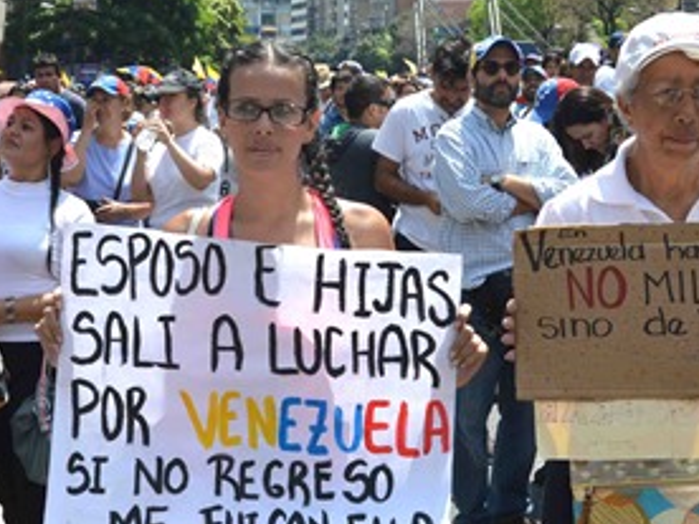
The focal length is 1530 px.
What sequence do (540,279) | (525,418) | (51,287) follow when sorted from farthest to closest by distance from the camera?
(525,418)
(51,287)
(540,279)

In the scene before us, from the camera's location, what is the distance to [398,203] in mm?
8029

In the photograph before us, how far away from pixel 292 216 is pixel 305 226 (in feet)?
0.13

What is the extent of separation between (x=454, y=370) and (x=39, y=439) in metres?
2.29

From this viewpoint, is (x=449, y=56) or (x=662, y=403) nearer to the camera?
(x=662, y=403)

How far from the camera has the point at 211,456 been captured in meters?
3.54

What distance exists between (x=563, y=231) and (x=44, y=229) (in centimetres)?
290

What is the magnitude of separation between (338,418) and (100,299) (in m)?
0.62

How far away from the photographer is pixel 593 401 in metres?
3.45

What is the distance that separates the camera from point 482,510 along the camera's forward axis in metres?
6.99

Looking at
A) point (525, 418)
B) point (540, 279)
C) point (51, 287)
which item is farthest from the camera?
point (525, 418)

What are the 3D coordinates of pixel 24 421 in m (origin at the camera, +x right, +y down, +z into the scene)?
(-1.17, 0.57, 5.51)

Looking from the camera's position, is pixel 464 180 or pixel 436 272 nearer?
pixel 436 272

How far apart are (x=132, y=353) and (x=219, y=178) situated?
643cm

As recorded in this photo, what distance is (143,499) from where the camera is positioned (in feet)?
11.5

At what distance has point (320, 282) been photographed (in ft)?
11.7

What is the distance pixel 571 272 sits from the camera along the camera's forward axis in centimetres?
344

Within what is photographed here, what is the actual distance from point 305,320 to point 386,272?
22 centimetres

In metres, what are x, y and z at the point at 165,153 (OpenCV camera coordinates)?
(-1.14, -0.67, 9.42)

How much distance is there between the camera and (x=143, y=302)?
355 cm

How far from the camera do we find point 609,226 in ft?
11.2

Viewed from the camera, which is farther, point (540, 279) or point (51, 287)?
point (51, 287)

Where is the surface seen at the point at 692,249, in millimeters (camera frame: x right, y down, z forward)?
(755, -30, 3428)
